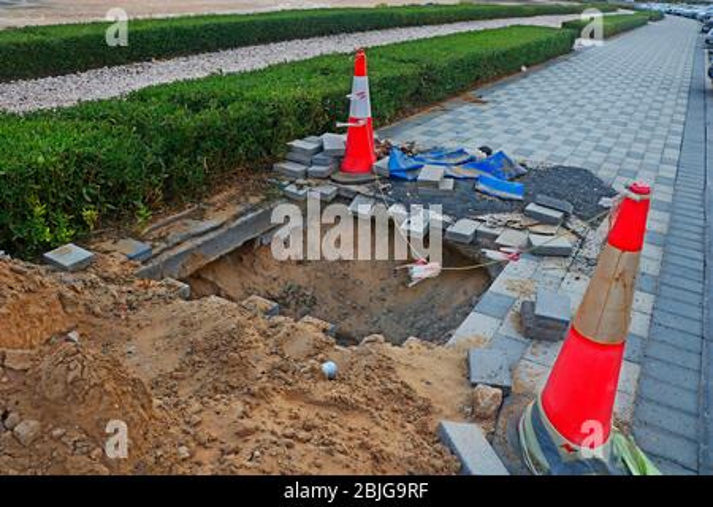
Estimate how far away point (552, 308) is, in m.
3.703
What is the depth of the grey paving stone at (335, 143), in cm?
602.3
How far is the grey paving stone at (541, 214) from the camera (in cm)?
526.6
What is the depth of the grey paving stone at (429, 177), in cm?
579.5
